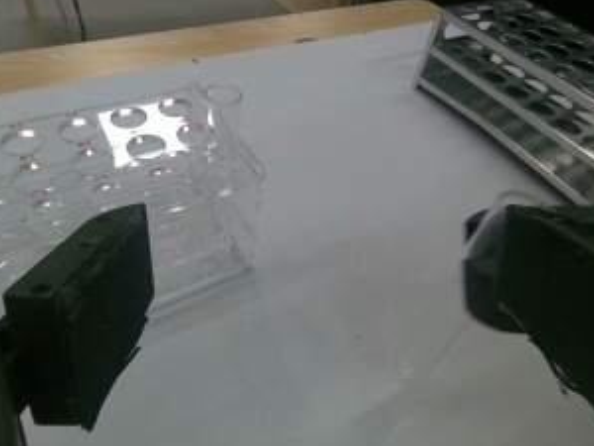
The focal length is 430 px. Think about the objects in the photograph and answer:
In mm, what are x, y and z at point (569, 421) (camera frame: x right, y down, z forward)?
(132, 96, 214)

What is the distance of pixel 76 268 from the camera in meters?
0.071

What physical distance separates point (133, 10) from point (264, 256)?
6.755 ft

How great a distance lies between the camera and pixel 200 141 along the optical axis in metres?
0.202

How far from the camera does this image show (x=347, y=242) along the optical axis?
0.879 ft

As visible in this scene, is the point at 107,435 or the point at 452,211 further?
the point at 452,211

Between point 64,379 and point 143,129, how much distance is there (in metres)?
0.154

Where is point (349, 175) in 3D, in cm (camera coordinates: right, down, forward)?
(3.7, -3.4, 31.0)

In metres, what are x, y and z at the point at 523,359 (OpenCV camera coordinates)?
(0.120, 0.072, 0.232)

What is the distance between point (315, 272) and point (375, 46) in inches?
11.92

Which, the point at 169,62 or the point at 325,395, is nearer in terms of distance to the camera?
the point at 325,395

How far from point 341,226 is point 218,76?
0.613 feet

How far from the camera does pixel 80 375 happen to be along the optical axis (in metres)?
0.069

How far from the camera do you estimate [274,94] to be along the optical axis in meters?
0.364

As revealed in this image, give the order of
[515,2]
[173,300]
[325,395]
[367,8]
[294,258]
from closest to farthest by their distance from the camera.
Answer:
1. [325,395]
2. [173,300]
3. [294,258]
4. [515,2]
5. [367,8]

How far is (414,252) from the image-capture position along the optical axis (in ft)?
0.889

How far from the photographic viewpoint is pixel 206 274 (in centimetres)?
23.0

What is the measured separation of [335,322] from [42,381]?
0.575 ft

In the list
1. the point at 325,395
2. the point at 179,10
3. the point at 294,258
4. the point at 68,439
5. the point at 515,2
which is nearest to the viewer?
the point at 68,439

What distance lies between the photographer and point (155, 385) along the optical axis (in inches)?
7.59

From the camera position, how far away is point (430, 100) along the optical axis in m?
0.397

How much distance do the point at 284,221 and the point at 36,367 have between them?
0.209 metres

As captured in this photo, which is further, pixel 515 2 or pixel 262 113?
pixel 515 2
